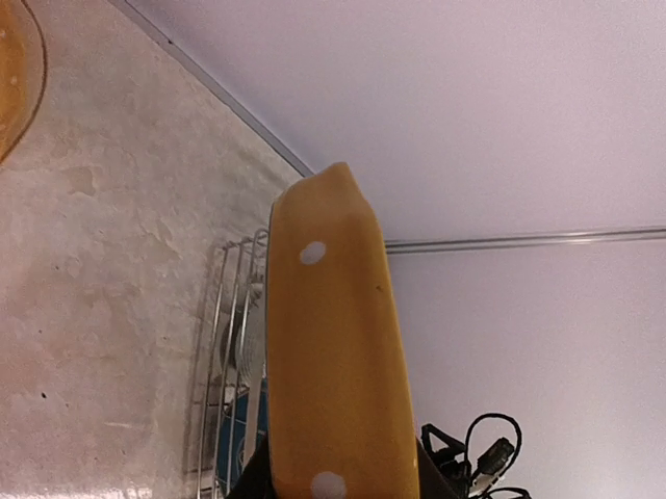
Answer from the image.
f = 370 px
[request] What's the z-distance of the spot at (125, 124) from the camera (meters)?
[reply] About 0.319 meters.
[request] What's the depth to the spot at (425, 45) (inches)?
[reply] 14.7 inches or so.
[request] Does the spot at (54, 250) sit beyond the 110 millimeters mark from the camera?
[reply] yes
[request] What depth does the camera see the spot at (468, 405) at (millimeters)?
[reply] 819 millimeters or so.
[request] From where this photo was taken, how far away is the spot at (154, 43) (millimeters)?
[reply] 343 millimeters from the camera.
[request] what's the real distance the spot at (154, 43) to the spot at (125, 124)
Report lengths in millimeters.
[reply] My estimate is 113 millimeters.
